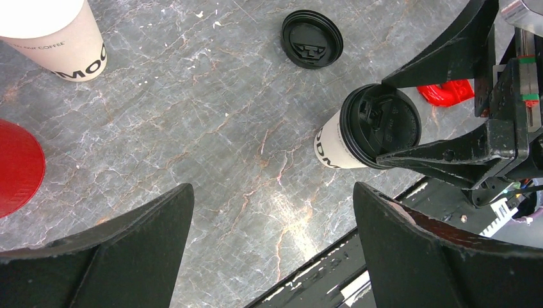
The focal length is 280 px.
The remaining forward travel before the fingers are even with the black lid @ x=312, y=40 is 30.3 cm.
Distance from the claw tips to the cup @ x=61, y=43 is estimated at 23.0 cm.
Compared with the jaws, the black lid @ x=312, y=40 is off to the right.
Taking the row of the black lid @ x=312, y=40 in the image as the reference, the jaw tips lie below it.
